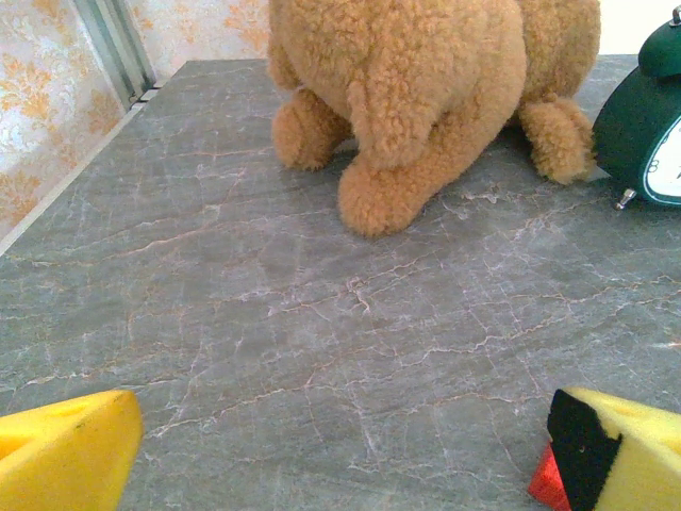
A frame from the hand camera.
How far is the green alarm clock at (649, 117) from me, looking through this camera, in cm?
20.7
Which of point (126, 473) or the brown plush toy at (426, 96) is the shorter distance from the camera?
point (126, 473)
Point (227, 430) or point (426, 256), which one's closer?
point (227, 430)
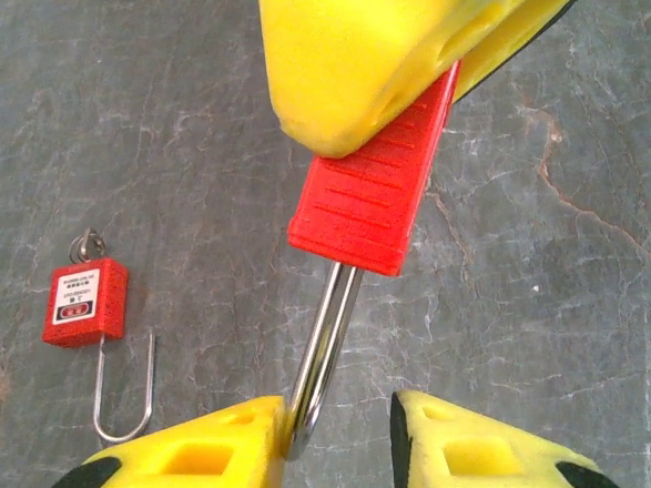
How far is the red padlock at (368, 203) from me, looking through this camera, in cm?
7.5
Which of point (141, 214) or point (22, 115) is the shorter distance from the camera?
point (141, 214)
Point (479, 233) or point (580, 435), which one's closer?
point (580, 435)
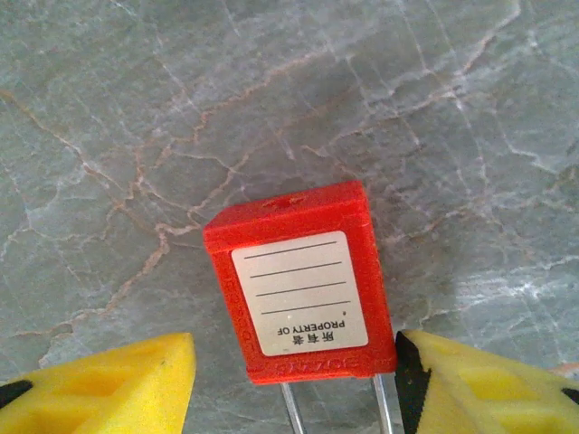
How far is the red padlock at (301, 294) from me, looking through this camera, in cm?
8.2
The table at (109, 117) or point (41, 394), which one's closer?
point (41, 394)
